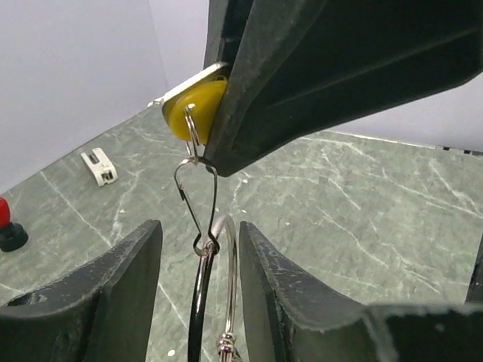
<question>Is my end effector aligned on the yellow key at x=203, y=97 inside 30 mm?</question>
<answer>No.</answer>
